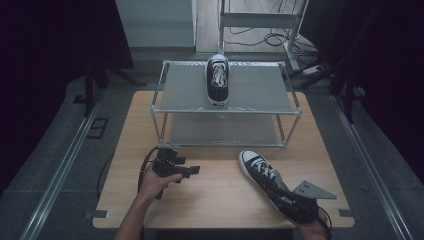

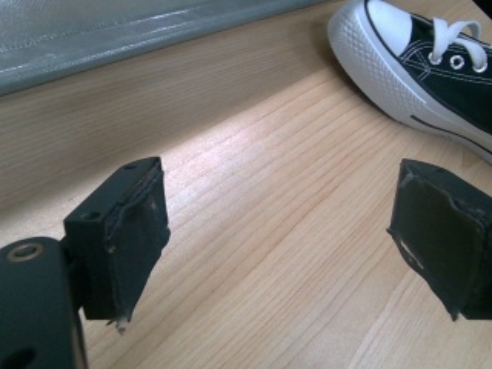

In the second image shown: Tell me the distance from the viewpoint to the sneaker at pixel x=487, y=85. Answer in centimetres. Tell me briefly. Looks like 22.7 centimetres.
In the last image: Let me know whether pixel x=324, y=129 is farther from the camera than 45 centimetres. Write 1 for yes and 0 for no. 0
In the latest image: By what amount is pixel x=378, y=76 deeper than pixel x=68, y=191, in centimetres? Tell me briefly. About 7.9 centimetres further away.
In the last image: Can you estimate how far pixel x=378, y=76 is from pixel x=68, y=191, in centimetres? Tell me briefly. Straight line: 20.8 centimetres.
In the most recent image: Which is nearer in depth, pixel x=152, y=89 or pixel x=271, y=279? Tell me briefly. Pixel x=271, y=279 is the nearer one.
